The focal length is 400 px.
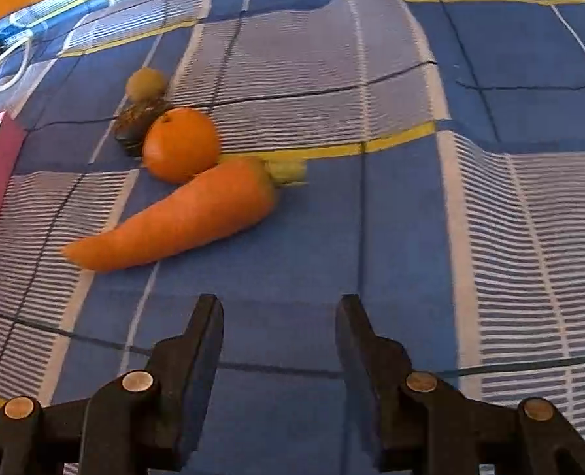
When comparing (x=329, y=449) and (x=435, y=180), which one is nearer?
(x=329, y=449)

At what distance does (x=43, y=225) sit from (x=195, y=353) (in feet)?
0.580

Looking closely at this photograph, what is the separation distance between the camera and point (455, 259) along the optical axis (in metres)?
0.148

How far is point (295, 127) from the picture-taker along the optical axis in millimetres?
210

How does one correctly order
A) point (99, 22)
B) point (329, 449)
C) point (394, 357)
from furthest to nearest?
point (99, 22)
point (329, 449)
point (394, 357)

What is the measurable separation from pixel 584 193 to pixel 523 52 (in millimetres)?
114

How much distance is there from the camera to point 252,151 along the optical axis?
20.9 centimetres

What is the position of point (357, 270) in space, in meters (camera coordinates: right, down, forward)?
(0.026, 0.013, 0.158)

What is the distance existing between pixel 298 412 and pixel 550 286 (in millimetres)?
106

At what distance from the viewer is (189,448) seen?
0.238 ft

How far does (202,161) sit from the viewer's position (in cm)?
19.3

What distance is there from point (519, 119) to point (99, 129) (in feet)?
0.877

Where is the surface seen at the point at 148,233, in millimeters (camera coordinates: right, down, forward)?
(-63, -1, 168)

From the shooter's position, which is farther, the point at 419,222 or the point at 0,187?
the point at 0,187

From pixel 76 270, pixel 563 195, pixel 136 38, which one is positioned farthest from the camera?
pixel 136 38

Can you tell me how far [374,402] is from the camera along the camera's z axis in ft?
0.256

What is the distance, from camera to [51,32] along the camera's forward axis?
37.7 centimetres

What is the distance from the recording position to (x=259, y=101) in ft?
0.751

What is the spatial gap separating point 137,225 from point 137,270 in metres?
0.024

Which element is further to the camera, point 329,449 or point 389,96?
point 389,96

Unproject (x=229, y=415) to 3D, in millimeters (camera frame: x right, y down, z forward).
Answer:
(-22, 66, 136)

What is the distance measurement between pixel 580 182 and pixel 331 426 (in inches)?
6.04

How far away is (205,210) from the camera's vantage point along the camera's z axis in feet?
0.538
